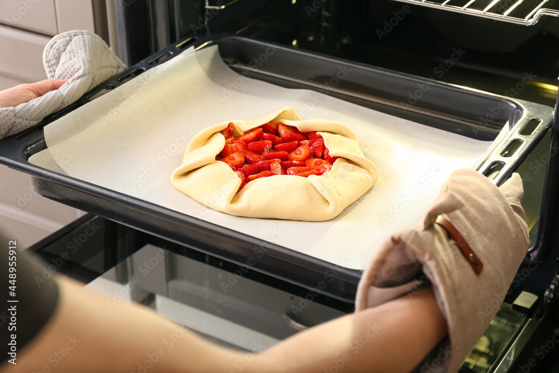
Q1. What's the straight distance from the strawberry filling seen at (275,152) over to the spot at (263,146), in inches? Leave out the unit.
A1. 0.6

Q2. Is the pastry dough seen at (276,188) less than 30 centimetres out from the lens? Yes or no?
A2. no

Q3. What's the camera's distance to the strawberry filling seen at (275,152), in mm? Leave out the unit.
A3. 874

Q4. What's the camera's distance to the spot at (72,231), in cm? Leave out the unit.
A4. 84.2

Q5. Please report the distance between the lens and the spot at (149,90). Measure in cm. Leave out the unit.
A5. 90.8

